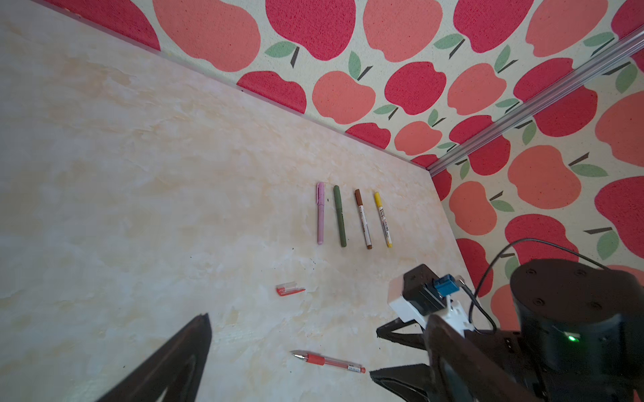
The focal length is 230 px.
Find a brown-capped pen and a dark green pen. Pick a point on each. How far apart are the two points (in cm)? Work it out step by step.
Brown-capped pen: at (363, 220), depth ≈ 53.7 cm
Dark green pen: at (339, 221), depth ≈ 49.6 cm
Gap across the image ≈ 6.0 cm
Depth gap = 53.7 - 49.6 = 4.1 cm
Total distance = sqrt(gap across the image^2 + depth gap^2) = sqrt(6.0^2 + 4.1^2) = 7.3 cm
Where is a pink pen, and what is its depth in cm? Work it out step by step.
Location: (321, 211)
Opposite edges: (320, 182), (320, 245)
Size in the image = 245 - 182 = 63 px
Actual size ≈ 13.5 cm
Depth = focal length * actual size / size in the image = 230 * 13.5 / 63 = 49.3 cm
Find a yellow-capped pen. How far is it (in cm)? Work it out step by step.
Location: (383, 220)
Opposite edges: (375, 191), (390, 247)
Size in the image = sqrt((390 - 375)^2 + (247 - 191)^2) = 58 px
Actual size ≈ 14.4 cm
Depth = focal length * actual size / size in the image = 230 * 14.4 / 58 = 57.1 cm
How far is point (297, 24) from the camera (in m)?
0.462
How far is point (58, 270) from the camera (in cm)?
24.0
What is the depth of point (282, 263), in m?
0.386
